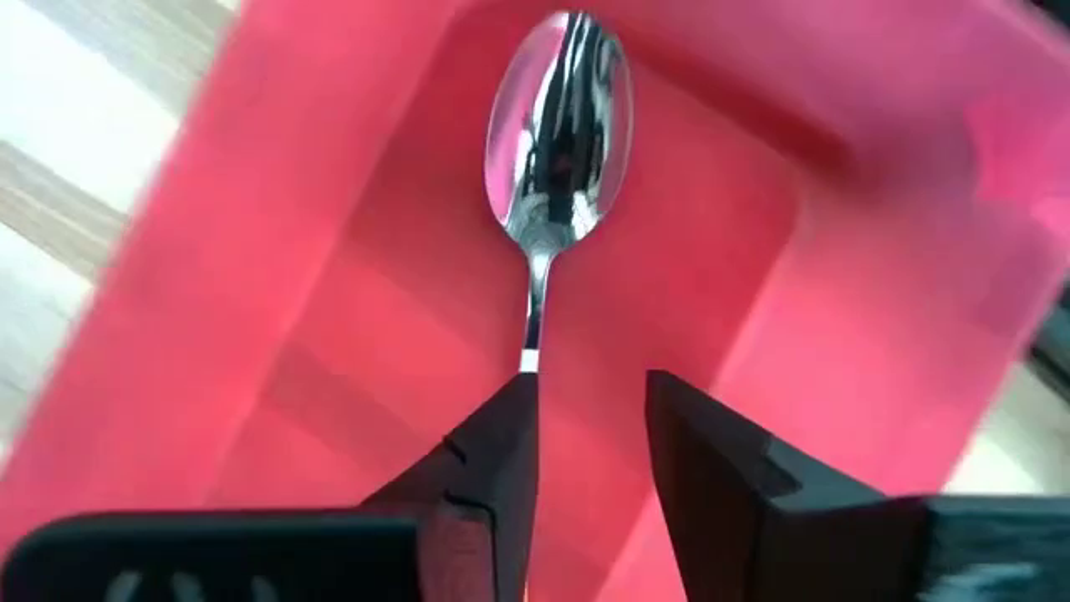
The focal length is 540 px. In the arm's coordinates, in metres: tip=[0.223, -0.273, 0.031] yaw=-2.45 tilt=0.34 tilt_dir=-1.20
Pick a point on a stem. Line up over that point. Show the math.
Stem: at (534, 341)
Spot straight below the gripper: (567, 363)
Gap right in the picture ≈ -0.011 m
Gap up in the picture ≈ 0.006 m
Picture right, in the arm's axes = (cos(yaw), sin(yaw)) = (cos(-2.45), sin(-2.45)) = (-0.770, -0.638)
Picture up, in the arm's axes = (-sin(yaw), cos(yaw)) = (0.638, -0.770)
Move = gap right × picture right + gap up × picture up = -0.011 × (-0.770, -0.638) + 0.006 × (0.638, -0.770) = (0.012, 0.002) m
New position = tip + move = (0.223, -0.273) + (0.012, 0.002) = (0.235, -0.271) m
Length of the move = √(0.012² + 0.002²) = 0.012 m
Lined up before moving (within 0.02 m)? 0.012 < 0.02, so yes
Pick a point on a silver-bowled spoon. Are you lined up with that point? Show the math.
Silver-bowled spoon: at (557, 124)
Spot straight below the gripper: (567, 363)
Gap right in the picture ≈ -0.006 m
Gap up in the picture ≈ 0.061 m
Picture right, in the arm's axes = (cos(yaw), sin(yaw)) = (cos(-2.45), sin(-2.45)) = (-0.770, -0.638)
Picture up, in the arm's axes = (-sin(yaw), cos(yaw)) = (0.638, -0.770)
Move = gap right × picture right + gap up × picture up = -0.006 × (-0.770, -0.638) + 0.061 × (0.638, -0.770) = (0.044, -0.043) m
New position = tip + move = (0.223, -0.273) + (0.044, -0.043) = (0.267, -0.316) m
Length of the move = √(0.044² + (-0.043)²) = 0.062 m
Lined up (within 0.02 m)? 0.062 ≥ 0.02, so no
